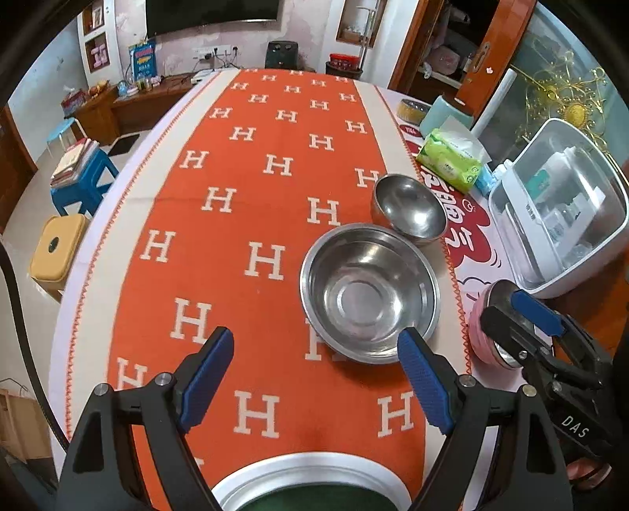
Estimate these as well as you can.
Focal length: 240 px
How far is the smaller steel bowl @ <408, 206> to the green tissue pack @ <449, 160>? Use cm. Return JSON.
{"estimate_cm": 19.7}
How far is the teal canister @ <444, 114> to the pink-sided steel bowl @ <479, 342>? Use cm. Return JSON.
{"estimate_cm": 47.4}
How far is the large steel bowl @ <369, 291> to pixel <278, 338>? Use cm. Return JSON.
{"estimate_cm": 11.8}
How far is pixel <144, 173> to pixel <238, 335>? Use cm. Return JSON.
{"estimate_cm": 32.6}
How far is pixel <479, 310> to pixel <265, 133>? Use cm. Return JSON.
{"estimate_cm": 44.6}
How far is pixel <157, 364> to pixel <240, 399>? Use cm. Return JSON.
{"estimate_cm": 9.9}
